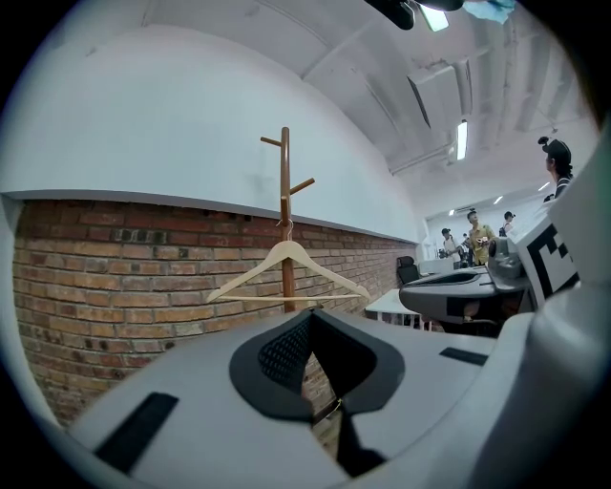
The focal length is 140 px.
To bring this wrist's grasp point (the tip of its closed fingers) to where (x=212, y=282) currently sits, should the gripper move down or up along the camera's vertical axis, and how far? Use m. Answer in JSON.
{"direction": "down", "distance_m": 0.105}

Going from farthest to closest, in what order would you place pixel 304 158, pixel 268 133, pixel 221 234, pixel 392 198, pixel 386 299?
pixel 392 198 → pixel 386 299 → pixel 304 158 → pixel 268 133 → pixel 221 234

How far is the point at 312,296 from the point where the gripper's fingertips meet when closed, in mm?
751

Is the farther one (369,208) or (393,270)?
(393,270)

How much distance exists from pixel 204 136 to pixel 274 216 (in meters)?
0.462

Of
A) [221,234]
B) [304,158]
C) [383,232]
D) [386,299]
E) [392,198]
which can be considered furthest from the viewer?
[392,198]

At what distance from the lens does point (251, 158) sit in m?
0.555

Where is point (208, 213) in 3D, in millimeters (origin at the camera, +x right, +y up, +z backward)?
(-424, 126, -543)

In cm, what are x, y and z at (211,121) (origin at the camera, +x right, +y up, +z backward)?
(-41.5, 52.5, -44.4)

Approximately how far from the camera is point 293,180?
0.694 meters

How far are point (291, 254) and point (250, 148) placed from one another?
53.4cm

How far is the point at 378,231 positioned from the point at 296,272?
93.9 centimetres

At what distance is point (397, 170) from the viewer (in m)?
2.465

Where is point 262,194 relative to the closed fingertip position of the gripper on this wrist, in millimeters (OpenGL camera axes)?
(-196, 255, -459)

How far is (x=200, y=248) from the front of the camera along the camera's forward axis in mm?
501

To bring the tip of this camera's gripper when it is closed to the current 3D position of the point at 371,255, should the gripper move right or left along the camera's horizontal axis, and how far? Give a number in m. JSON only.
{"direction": "right", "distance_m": 0.644}

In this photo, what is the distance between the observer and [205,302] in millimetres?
472

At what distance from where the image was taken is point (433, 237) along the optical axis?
12.723ft

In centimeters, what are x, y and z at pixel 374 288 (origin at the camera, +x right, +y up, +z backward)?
(66.4, -45.7, -130.9)

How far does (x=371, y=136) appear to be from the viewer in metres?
1.957

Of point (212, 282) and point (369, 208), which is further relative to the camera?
point (369, 208)

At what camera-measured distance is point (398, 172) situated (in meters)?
2.579

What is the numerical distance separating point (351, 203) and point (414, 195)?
396.9 centimetres

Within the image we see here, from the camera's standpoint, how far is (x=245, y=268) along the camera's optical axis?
0.607 m

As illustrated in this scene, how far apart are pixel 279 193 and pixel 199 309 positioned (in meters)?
0.589

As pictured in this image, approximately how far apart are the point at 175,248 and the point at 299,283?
1.981ft

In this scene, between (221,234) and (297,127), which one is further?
(297,127)
